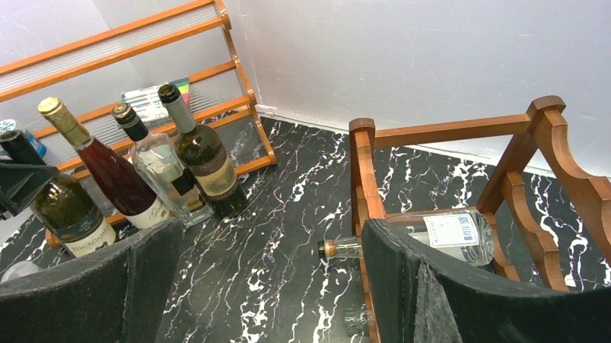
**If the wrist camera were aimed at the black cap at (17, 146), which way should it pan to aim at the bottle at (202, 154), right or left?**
Right.

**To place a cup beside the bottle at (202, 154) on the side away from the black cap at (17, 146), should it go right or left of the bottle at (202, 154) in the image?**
Right.

